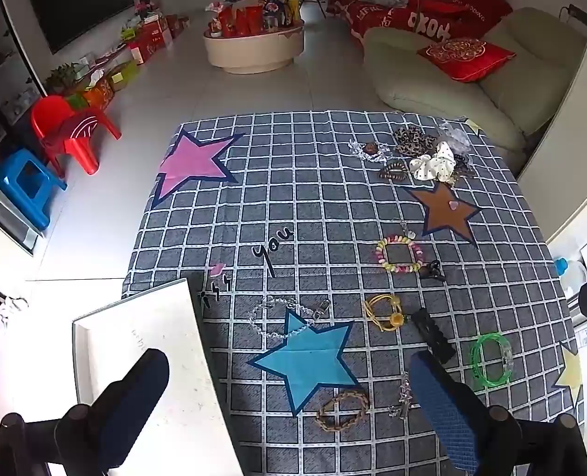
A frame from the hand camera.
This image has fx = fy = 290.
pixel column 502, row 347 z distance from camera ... 30.7 cm
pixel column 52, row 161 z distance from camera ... 133.7 cm
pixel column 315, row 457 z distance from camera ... 25.3 cm
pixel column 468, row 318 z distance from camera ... 33.6 cm
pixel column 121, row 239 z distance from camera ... 111.8 cm
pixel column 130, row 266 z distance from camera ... 40.3 cm
